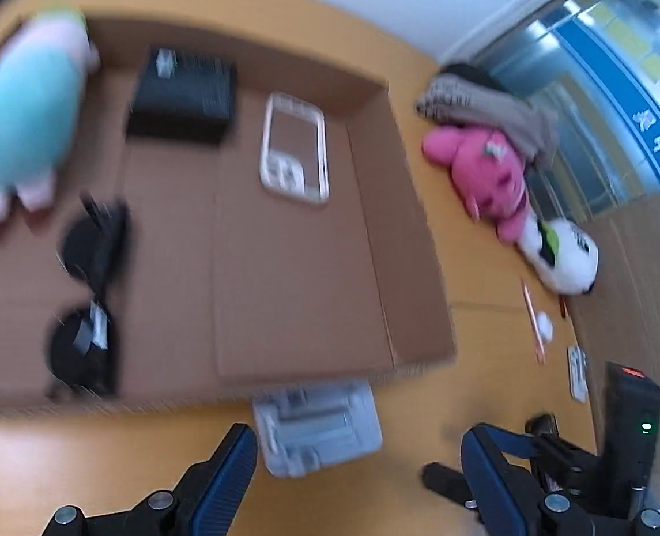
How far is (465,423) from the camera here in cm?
35.3

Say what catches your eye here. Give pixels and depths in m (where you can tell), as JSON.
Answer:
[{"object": "plush toy", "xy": [19, 114]}, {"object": "cardboard box", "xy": [414, 258], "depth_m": 0.323}, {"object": "small box", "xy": [183, 94], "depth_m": 0.276}]

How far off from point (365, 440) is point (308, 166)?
0.277m

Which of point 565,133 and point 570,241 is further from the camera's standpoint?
point 565,133

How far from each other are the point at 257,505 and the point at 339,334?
160mm

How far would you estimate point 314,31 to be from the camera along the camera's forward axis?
22.05 inches

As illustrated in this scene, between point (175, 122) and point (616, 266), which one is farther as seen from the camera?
point (616, 266)

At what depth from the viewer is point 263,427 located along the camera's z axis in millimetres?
232

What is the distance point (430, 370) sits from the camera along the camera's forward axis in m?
0.358

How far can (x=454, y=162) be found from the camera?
531 millimetres

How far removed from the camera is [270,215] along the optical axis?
1.059ft

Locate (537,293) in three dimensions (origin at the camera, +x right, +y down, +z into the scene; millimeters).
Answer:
(381, 36, 579)

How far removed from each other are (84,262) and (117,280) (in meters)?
0.029

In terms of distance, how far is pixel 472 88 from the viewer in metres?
0.605

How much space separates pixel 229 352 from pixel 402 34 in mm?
938

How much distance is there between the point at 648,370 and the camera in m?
0.480

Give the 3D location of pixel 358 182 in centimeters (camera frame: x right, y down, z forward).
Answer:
(3.2, -9.9, 40.7)

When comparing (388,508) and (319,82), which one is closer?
(388,508)
